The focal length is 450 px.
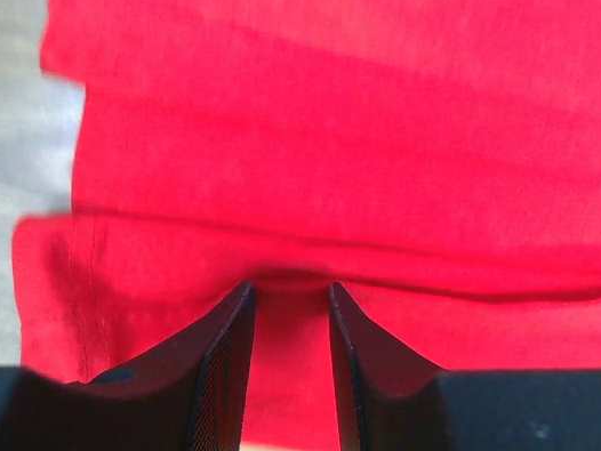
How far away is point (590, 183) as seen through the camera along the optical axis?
15.8 centimetres

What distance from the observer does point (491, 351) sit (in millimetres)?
168

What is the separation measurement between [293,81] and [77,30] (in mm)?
68

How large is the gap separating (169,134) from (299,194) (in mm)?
48

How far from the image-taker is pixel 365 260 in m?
0.160

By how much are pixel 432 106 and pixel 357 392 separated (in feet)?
0.369

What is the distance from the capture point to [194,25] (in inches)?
5.61

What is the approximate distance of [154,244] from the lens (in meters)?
0.156

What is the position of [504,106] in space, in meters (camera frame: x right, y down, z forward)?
(0.070, -0.041, 0.152)

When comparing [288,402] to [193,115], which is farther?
[288,402]

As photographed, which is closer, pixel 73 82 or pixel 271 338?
pixel 73 82

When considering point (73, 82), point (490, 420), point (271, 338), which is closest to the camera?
point (490, 420)

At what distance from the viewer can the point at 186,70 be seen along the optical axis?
0.144 m

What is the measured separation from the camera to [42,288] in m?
0.155

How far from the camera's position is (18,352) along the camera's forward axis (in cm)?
16.3

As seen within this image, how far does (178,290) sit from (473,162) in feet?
0.374

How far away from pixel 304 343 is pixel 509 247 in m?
0.083

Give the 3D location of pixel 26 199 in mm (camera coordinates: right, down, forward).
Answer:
(-93, -9, 153)

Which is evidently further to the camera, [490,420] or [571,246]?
[571,246]

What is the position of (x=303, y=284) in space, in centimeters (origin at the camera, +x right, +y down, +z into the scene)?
(0.1, 2.2, 16.2)

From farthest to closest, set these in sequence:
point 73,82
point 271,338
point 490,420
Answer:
point 271,338, point 73,82, point 490,420

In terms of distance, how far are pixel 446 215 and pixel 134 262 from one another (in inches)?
4.38

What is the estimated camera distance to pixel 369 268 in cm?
16.0
